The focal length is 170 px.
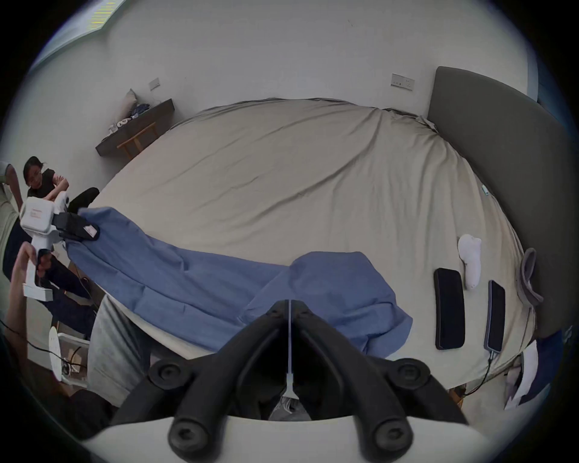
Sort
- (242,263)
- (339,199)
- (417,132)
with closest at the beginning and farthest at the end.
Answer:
(242,263) < (339,199) < (417,132)

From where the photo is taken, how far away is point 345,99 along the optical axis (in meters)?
0.984

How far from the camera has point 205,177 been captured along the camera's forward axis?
0.456m

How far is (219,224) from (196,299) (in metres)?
0.162

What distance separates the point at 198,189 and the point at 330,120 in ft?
2.190

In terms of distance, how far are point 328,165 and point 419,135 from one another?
66.7cm

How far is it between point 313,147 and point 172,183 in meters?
0.477

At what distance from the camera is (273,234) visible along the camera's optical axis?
314 mm

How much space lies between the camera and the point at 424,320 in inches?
7.77

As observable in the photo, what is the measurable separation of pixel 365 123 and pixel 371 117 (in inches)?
6.67

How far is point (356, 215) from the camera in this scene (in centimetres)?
33.2

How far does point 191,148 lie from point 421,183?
0.879 meters

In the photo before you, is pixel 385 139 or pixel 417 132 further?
pixel 417 132

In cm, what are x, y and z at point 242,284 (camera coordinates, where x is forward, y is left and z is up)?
(23.6, 6.8, -7.7)

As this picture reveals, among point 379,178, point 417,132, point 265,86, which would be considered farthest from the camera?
point 265,86

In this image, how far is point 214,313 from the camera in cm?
21.6

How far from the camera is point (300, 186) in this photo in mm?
394

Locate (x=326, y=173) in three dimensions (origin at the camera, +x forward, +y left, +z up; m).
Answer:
(0.418, -0.094, 0.149)

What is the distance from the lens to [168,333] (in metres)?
0.201

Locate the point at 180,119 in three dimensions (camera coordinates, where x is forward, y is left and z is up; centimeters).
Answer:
(128.1, 112.6, 115.8)

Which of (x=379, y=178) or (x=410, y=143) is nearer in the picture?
(x=379, y=178)

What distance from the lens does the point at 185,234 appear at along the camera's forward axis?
329 mm

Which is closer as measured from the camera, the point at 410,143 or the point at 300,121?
the point at 410,143
